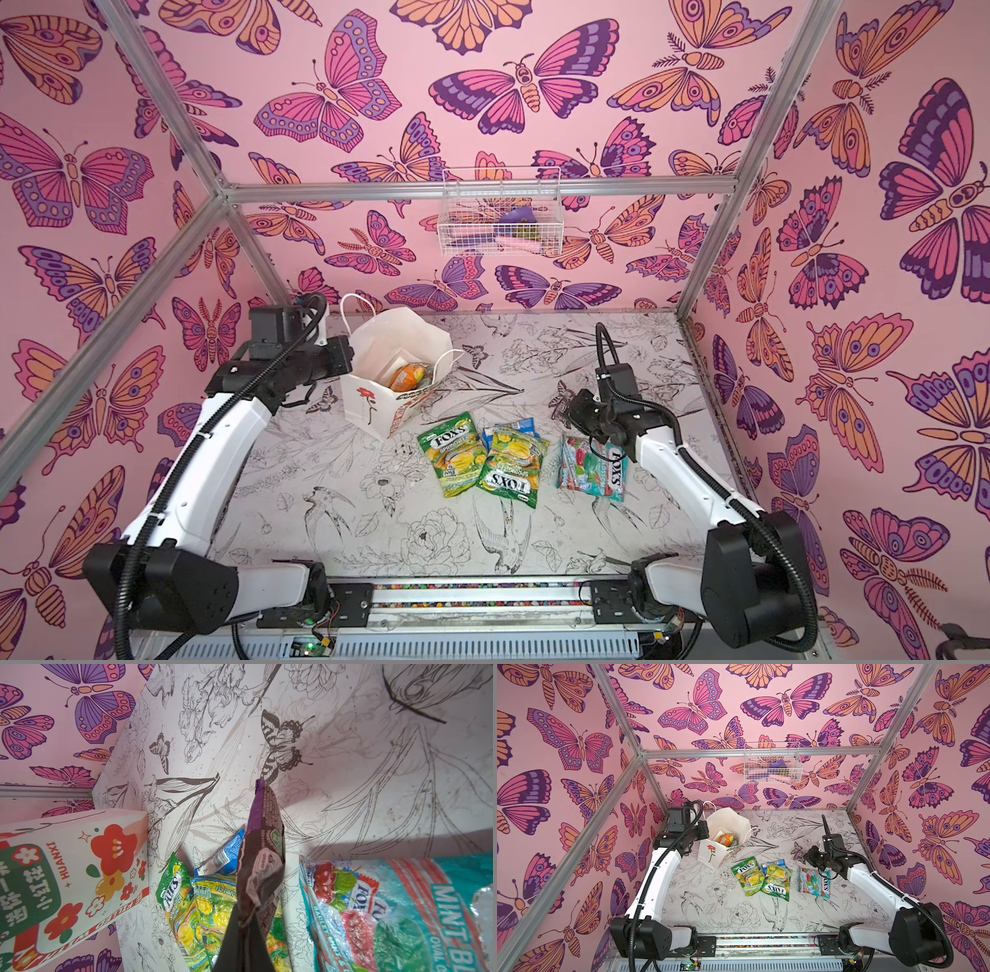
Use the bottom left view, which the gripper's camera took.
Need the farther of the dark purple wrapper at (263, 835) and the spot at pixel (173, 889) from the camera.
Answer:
The spot at pixel (173, 889) sits farther back.
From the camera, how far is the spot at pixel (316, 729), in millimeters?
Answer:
The camera is 179 mm from the spot at pixel (316, 729).
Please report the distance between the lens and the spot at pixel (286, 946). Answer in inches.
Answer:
That's 8.2 in.
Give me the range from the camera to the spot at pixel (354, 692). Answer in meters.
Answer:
Maybe 0.158 m.
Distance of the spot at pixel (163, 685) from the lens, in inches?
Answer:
Depth: 13.6 in.
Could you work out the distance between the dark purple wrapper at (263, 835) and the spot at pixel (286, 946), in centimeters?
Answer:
Roughly 17.8 cm in a straight line.
